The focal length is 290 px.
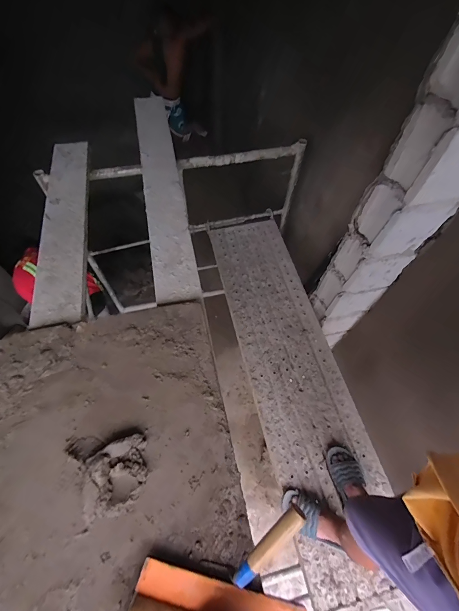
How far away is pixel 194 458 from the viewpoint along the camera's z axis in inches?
27.78

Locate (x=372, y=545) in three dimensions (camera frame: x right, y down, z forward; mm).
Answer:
(284, 476, 584)

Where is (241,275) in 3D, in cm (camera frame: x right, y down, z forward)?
(6.6, -15.8, 157.3)

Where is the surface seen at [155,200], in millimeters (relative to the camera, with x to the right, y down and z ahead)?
(-303, -433, 1209)

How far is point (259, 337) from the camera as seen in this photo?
55.25 inches

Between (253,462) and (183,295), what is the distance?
1678 millimetres

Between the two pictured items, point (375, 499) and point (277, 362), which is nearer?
point (375, 499)

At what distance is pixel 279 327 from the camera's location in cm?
143.1

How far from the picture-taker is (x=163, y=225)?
1.132 meters

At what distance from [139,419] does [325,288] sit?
0.983m

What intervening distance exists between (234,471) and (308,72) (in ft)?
4.253

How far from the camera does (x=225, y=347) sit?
2.541 m

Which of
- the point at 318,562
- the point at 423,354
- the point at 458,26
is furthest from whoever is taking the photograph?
the point at 423,354

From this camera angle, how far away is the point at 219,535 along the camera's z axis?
63.8cm

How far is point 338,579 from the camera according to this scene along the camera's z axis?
96.8 cm

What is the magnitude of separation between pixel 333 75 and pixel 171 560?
1.449 meters

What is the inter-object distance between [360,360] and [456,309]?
0.455 meters

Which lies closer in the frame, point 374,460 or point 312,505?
point 312,505

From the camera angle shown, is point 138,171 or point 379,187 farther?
point 138,171

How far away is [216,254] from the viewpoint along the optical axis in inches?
67.39

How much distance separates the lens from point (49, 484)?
2.187 ft

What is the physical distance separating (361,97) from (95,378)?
1.231 metres

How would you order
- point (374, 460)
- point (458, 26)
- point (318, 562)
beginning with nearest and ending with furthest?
1. point (458, 26)
2. point (318, 562)
3. point (374, 460)
